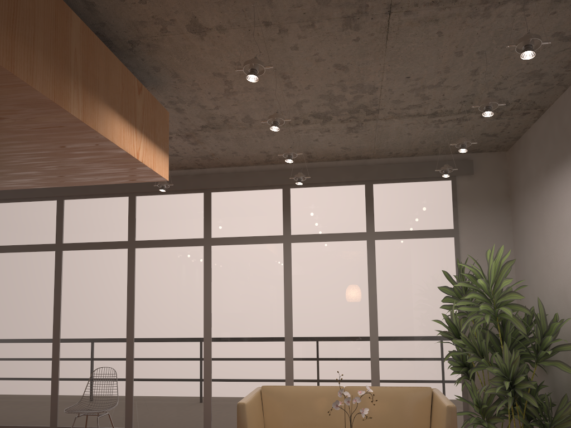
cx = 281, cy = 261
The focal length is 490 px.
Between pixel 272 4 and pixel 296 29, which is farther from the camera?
pixel 296 29

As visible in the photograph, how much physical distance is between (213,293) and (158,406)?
1.57 m

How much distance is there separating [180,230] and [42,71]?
3969 mm

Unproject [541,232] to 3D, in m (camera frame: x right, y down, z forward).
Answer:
(2.56, -0.29, 4.85)

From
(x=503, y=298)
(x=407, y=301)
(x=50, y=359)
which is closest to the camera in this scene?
(x=503, y=298)

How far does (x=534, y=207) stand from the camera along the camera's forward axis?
501cm

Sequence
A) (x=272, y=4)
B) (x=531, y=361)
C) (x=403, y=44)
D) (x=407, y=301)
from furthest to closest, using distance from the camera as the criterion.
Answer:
(x=407, y=301) > (x=531, y=361) > (x=403, y=44) > (x=272, y=4)

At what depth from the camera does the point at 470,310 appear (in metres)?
4.19

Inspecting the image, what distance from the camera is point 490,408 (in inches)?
183

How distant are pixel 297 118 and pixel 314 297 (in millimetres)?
2221

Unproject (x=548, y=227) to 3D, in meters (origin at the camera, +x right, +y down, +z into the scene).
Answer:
(2.53, -0.32, 4.66)

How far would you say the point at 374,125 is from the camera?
16.2 feet

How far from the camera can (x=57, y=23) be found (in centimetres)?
251

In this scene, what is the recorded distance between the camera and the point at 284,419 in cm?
464

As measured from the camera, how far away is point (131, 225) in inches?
252

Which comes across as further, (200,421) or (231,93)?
(200,421)

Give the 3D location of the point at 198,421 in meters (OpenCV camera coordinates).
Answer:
(-1.03, 1.96, 6.04)

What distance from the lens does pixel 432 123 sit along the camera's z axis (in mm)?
4907

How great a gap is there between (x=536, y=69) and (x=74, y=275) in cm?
564

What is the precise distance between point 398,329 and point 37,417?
4720 mm

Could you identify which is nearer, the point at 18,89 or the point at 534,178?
the point at 18,89

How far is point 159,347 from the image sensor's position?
620 centimetres

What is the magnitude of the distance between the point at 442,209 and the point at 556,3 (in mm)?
3024
